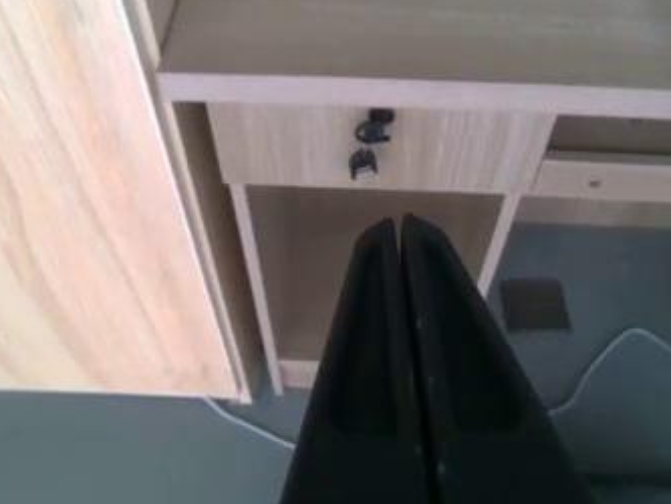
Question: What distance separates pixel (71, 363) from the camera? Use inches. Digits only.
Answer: 36.7

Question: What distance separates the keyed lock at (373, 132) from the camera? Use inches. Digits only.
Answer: 21.8

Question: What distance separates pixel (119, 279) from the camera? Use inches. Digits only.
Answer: 29.4

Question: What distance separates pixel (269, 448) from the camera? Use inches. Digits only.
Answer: 42.0

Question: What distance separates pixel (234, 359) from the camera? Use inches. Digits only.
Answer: 36.6

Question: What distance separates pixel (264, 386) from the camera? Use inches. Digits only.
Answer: 44.3

